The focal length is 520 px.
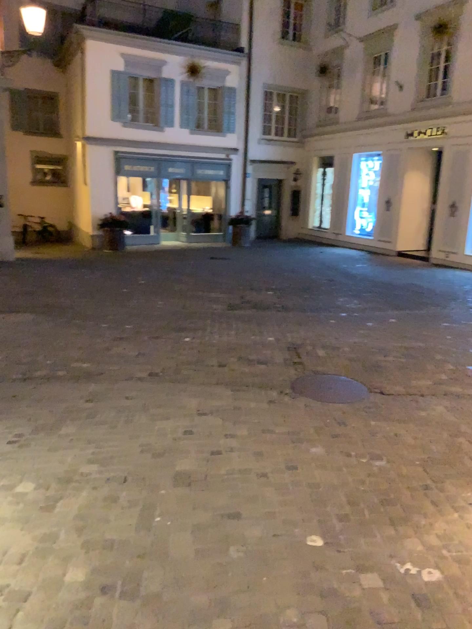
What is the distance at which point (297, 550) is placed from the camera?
2.59 meters

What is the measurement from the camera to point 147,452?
357 centimetres

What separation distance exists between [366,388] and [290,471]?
1835 mm

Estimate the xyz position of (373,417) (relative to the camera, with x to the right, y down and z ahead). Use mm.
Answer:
(1136, 903, 4281)

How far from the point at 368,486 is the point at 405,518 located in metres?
0.35

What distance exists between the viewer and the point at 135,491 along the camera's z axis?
10.1 feet

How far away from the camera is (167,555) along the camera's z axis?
252 cm

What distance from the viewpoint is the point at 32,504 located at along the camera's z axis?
115 inches

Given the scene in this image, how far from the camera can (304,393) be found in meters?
4.80

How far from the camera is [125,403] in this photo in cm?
442

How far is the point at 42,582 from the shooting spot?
7.58 ft

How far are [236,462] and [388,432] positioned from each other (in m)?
1.29

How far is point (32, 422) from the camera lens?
397 centimetres

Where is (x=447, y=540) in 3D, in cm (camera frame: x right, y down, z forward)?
(110, 120, 270)

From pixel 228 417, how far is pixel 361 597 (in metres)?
2.05

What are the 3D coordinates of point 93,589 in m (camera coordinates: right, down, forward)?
(-0.62, 1.23, 2.28)
